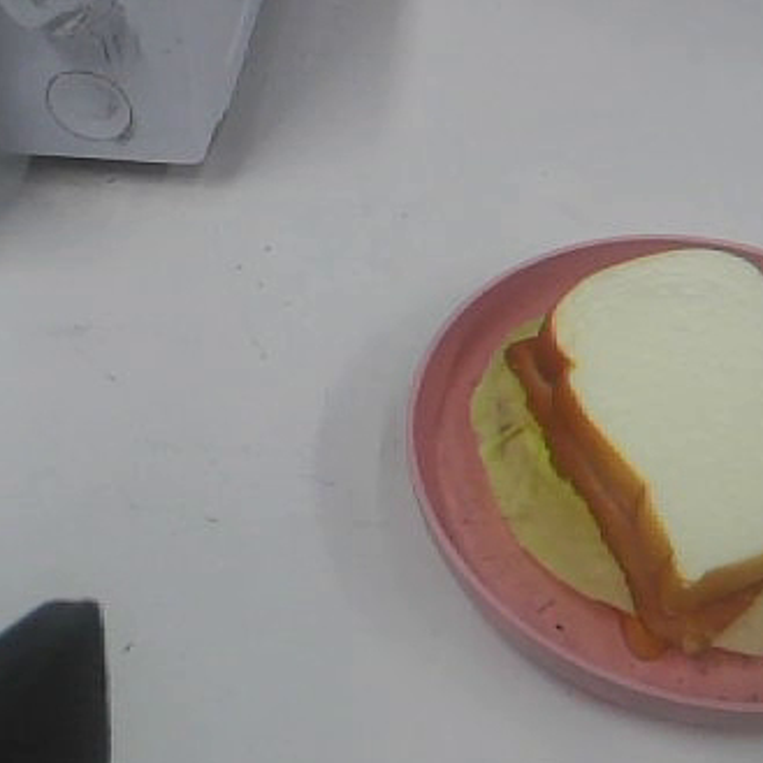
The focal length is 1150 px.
gripper pushed 0.2 m where it points... still short of the pink plate located at (x=469, y=476)? True or false? True.
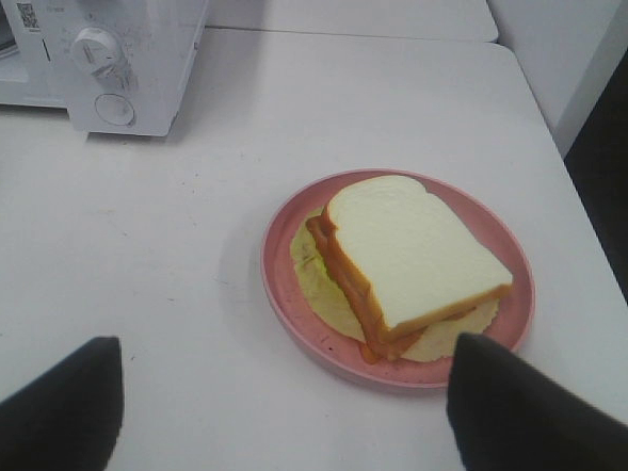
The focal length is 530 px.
gripper pushed 0.1 m where it points... still short of the sandwich located at (x=415, y=257)? True or false? True.
